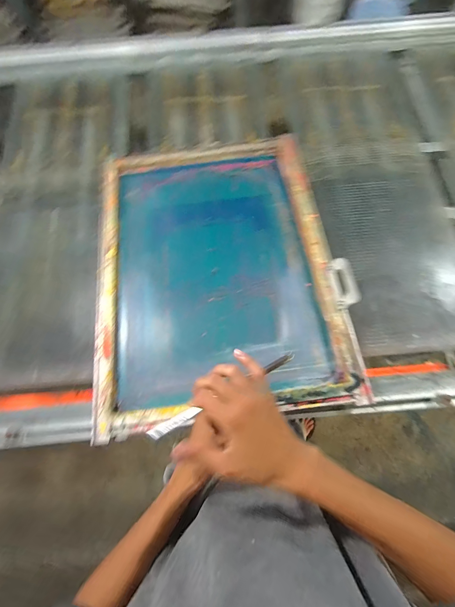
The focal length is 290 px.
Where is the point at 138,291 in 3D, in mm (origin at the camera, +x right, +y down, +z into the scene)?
(-223, -30, 732)

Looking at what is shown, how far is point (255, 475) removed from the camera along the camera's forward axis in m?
0.306

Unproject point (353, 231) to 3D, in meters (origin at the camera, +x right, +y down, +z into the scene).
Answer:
(0.353, -0.200, 0.818)

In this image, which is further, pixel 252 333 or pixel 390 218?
pixel 390 218

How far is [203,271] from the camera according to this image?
77.6 cm

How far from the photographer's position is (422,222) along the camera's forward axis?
2.632ft

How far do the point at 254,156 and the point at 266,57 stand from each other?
446 mm

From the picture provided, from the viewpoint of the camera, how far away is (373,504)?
322 mm

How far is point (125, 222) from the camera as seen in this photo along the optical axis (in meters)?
0.821

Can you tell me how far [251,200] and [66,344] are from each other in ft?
2.099

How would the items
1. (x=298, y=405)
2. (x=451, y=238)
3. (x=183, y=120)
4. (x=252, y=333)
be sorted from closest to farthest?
(x=298, y=405)
(x=252, y=333)
(x=451, y=238)
(x=183, y=120)

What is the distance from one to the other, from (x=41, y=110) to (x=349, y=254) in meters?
1.115

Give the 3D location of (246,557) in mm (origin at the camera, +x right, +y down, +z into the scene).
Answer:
(19, 260, 299)

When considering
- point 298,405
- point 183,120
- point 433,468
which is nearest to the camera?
point 298,405

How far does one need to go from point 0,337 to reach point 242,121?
981 mm

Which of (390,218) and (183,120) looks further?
(183,120)

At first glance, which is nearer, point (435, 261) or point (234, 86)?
point (435, 261)

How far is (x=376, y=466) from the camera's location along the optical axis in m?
1.325

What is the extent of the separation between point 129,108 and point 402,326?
1198 mm

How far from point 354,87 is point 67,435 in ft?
4.543

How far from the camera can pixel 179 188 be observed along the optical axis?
35.34 inches

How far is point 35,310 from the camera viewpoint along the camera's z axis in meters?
0.798

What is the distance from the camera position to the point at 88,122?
3.326 feet
